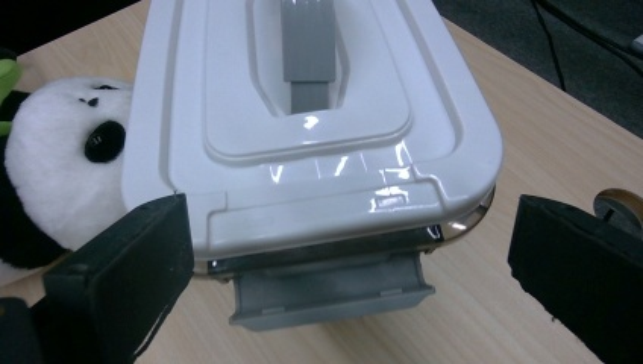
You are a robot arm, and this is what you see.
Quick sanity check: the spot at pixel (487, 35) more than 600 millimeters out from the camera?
Yes
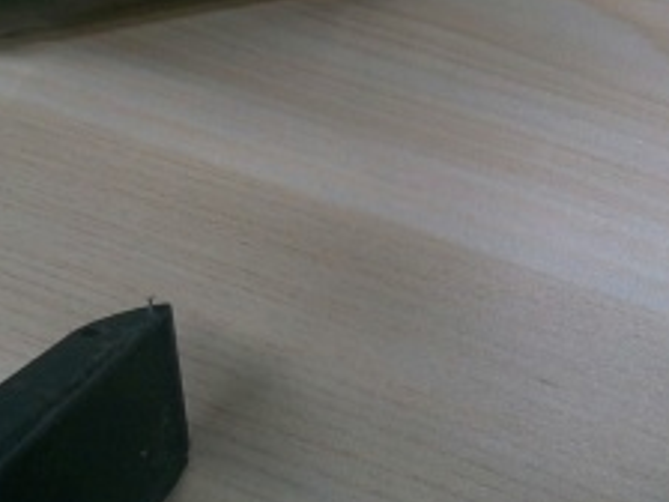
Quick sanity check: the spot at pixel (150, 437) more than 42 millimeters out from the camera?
Yes
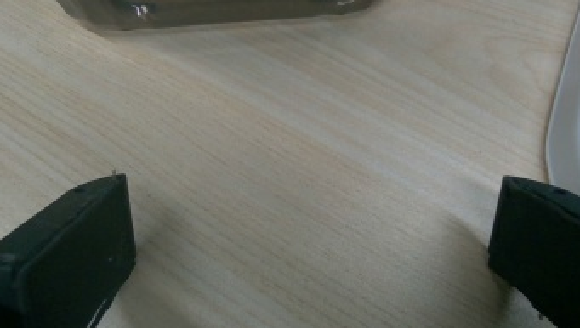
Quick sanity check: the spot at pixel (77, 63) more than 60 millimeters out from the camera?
Yes
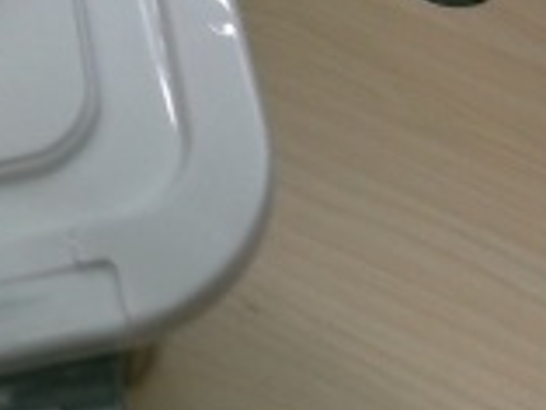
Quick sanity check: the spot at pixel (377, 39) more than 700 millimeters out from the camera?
No
